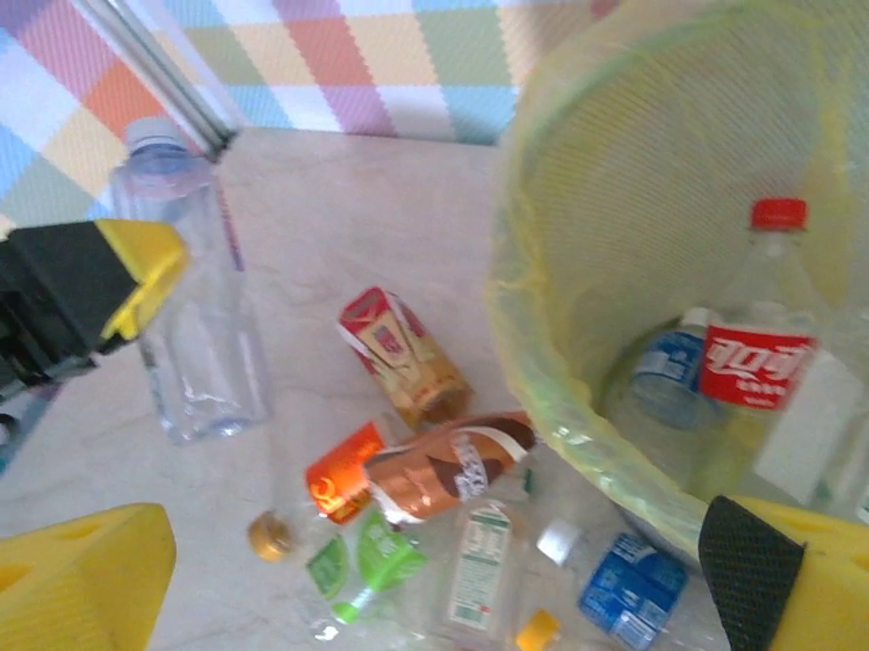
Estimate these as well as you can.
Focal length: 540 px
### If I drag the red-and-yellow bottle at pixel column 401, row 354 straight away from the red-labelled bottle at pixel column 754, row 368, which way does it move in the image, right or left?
Left

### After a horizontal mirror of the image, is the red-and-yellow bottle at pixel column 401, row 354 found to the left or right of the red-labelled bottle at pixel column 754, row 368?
Right

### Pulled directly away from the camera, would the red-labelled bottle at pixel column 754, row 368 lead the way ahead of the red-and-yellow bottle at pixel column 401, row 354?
No

